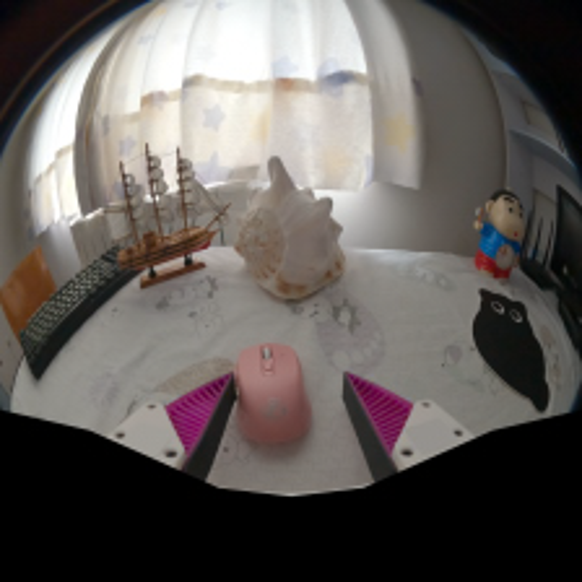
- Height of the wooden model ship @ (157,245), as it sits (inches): 7.8
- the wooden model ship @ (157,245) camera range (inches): 12.9
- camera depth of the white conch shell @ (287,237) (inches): 11.9
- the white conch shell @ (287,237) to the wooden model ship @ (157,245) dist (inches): 8.6
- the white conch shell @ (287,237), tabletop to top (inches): 6.3
